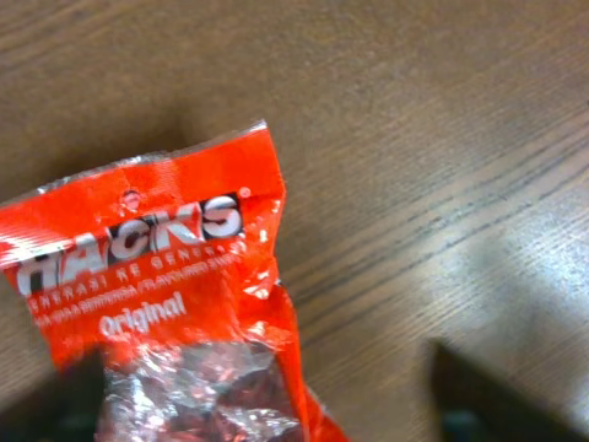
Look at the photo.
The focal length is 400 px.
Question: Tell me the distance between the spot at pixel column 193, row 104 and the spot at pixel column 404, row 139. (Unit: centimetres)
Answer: approx. 9.9 cm

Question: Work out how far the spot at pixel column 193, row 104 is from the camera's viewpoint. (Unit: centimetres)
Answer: approx. 17.5 cm

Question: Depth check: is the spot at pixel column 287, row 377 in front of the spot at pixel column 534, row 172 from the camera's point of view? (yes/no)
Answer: yes

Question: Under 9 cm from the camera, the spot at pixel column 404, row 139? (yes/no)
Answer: no

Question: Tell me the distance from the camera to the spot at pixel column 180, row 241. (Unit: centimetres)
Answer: approx. 13.7 cm

